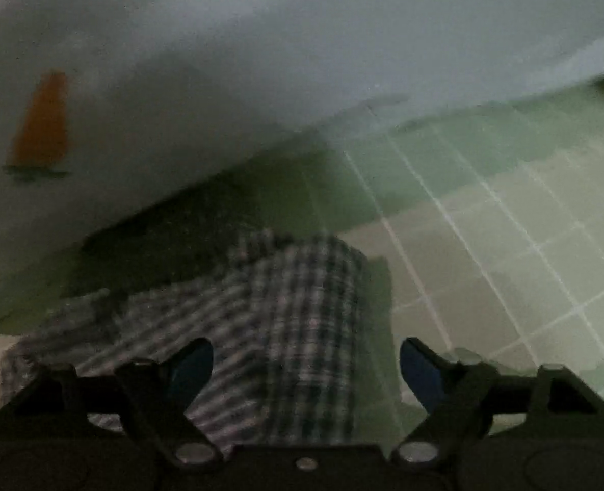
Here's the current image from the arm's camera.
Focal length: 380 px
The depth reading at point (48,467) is 4.4 cm.
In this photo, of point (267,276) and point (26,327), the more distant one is point (26,327).
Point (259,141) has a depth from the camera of 22.0 cm.
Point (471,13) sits 15.9 cm from the camera.
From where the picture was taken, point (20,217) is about 20.7 cm away.
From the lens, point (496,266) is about 20.5 cm away.
